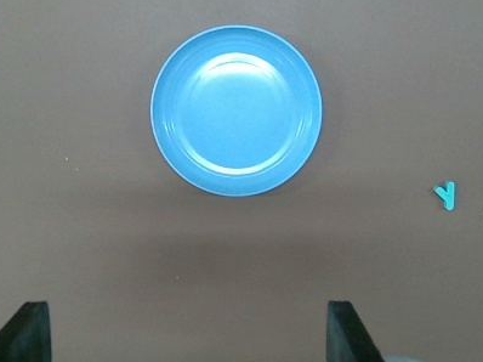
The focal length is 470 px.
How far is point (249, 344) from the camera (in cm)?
59.5
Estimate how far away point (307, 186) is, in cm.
57.4
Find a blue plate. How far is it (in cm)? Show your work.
Pixel: (236, 97)
Endpoints: (151, 110), (320, 110)
Size in pixels = 320 − 151 = 169 px
True size ≈ 19.6 cm
Distance = focal length × true size ÷ size in pixels = 470 × 19.6 ÷ 169 = 54.5 cm
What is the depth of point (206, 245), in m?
0.585
